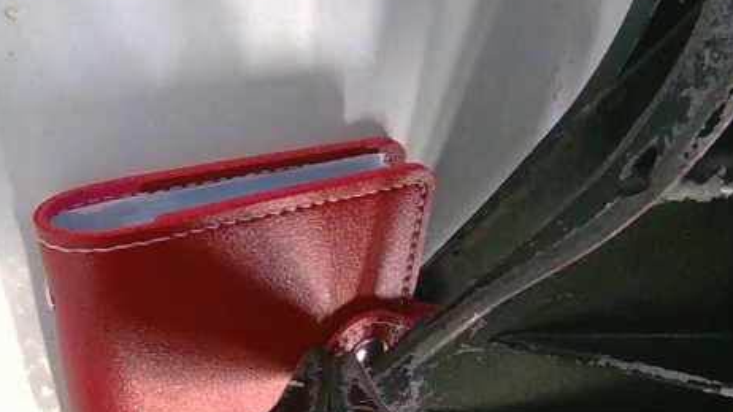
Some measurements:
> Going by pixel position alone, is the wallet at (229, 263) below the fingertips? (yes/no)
no
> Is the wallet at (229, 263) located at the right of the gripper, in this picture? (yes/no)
no
